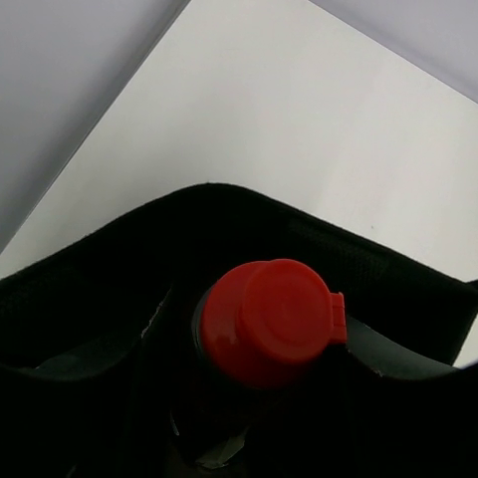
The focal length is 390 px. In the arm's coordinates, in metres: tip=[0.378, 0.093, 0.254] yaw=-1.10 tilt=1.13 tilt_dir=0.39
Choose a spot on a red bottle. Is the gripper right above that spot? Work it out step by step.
Red bottle: at (270, 316)
Going straight down, the gripper lands at: (241, 288)
Gap right in the image ≈ -0.004 m
Gap up in the image ≈ -0.015 m
Image right, in the arm's axes = (cos(yaw), sin(yaw)) = (cos(-1.10), sin(-1.10)) = (0.454, -0.891)
Image up, in the arm's axes = (-sin(yaw), cos(yaw)) = (0.891, 0.454)
Move = gap right × image right + gap up × image up = -0.004 × (0.454, -0.891) + (-0.015) × (0.891, 0.454) = (-0.015, -0.003) m
Goal = tip + move = (0.378, 0.093) + (-0.015, -0.003) = (0.363, 0.090) m
Distance to move = √((-0.015)² + (-0.003)²) = 0.015 m
Lined up (within 0.02 m)? 0.015 < 0.02, so yes
